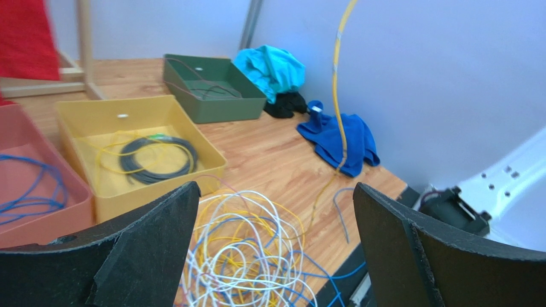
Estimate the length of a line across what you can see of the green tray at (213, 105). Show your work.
Physical size ≈ 22.8 cm
Opposite edges: (167, 87), (264, 94)
Size in pixels = √((264 − 167)² + (94 − 87)²) = 97 px
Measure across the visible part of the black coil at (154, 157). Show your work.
Physical size ≈ 12.0 cm
Opposite edges: (121, 167), (193, 147)
Size in pixels = √((193 − 121)² + (167 − 147)²) = 75 px
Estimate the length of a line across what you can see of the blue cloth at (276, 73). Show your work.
Physical size ≈ 15.9 cm
Opposite edges: (254, 49), (293, 91)
Size in pixels = √((293 − 254)² + (91 − 49)²) = 57 px
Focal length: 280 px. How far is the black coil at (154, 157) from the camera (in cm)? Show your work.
Depth = focal length × physical size ÷ size in pixels = 280 × 12.0 ÷ 75 = 44.8 cm
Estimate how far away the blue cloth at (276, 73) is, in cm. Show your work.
Depth = focal length × physical size ÷ size in pixels = 280 × 15.9 ÷ 57 = 78.1 cm
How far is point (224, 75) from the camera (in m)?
0.778
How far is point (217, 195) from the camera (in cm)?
45.1
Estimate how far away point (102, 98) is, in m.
0.512
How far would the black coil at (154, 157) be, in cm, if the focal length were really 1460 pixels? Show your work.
Depth = focal length × physical size ÷ size in pixels = 1460 × 12.0 ÷ 75 = 233.6 cm
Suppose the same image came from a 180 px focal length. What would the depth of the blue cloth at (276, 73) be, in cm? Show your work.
Depth = focal length × physical size ÷ size in pixels = 180 × 15.9 ÷ 57 = 50.2 cm
